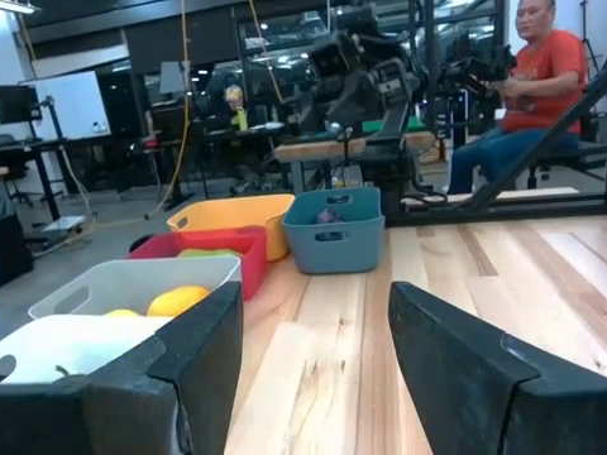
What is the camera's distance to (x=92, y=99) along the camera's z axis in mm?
3775

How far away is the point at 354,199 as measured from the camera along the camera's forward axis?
724 millimetres

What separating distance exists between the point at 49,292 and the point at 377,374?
315.3 cm

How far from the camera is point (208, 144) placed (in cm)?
380.9

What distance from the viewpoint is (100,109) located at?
12.458 ft

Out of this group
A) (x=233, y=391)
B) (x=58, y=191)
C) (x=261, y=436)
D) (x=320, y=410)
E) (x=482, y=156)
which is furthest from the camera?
(x=58, y=191)

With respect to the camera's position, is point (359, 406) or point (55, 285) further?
point (55, 285)

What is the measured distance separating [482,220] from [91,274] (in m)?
0.62

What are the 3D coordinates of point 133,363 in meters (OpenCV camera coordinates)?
(-0.027, 0.021, 0.063)

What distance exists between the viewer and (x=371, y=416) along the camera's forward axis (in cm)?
32.6

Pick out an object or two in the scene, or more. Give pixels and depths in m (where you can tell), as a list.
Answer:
- teal bin (337,244): 0.563 m
- orange shirt (534,76)

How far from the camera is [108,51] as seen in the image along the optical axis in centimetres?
404.5

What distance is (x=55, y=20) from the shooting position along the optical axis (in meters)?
4.02

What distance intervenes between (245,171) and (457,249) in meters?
3.48

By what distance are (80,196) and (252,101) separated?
108.63 inches

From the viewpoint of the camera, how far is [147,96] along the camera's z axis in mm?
3909

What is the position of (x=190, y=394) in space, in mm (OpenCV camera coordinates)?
(-18, 26, 62)

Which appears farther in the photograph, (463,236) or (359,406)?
(463,236)
